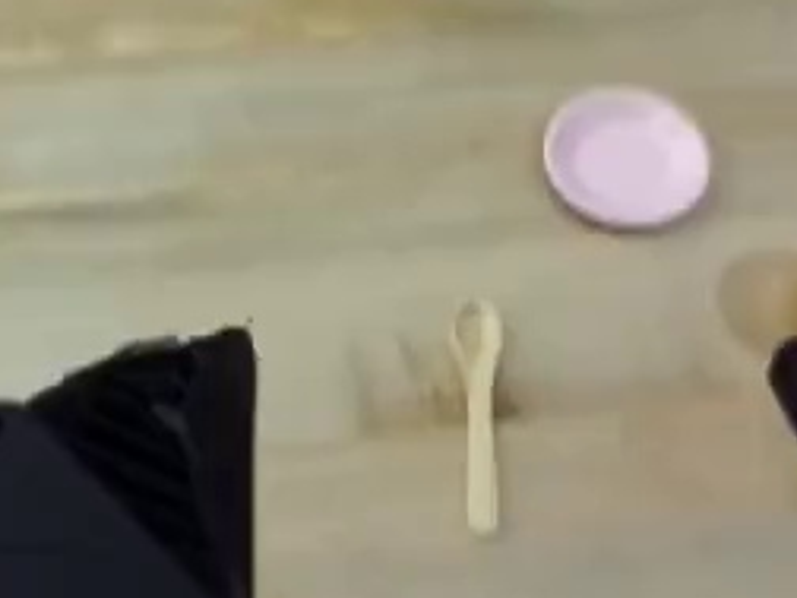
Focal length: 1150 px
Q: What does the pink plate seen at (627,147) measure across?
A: Looks like 79 mm.
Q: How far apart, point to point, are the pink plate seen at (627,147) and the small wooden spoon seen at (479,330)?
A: 126 mm
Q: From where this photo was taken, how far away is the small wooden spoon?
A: About 531 mm from the camera.
